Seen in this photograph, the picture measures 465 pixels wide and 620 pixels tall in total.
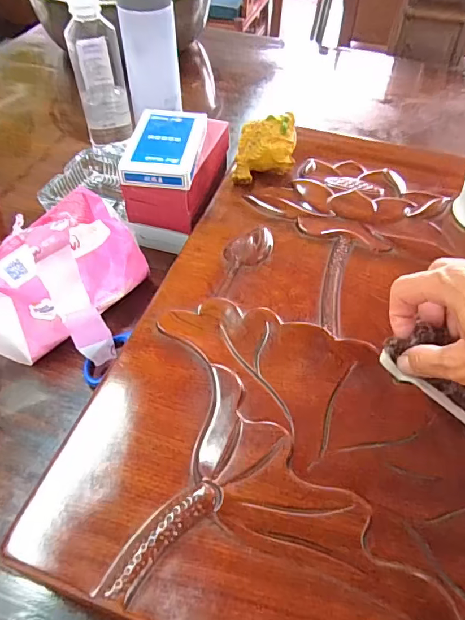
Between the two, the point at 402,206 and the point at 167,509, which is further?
the point at 402,206

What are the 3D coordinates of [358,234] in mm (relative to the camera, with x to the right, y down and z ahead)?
(116, -69, 415)

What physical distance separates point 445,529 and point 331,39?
2.65 meters

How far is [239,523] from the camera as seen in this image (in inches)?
10.05

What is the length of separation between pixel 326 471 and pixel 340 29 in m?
2.62

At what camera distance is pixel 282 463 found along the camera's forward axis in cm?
27.7

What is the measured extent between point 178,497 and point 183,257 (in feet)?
0.68

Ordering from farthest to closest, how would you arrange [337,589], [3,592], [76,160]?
[76,160], [3,592], [337,589]

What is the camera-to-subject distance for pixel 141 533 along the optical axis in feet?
0.81

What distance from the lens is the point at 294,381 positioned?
32.4 centimetres

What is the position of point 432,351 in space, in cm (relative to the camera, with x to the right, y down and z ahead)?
(12.9, 2.7, 29.0)

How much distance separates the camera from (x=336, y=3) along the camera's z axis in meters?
2.28

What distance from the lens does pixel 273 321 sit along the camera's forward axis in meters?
0.35

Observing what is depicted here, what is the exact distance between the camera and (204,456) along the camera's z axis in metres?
0.28

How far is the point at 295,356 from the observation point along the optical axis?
33.6 centimetres

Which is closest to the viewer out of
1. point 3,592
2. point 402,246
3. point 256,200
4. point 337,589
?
point 337,589

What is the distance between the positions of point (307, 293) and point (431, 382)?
0.12 metres

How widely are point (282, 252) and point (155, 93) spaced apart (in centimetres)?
29.3

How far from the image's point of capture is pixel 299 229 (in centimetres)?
42.2

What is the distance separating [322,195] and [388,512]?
0.30 metres

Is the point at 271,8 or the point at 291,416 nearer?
the point at 291,416

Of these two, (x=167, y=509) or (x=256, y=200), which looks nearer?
(x=167, y=509)

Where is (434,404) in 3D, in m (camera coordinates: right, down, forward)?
(0.140, 0.065, 0.310)
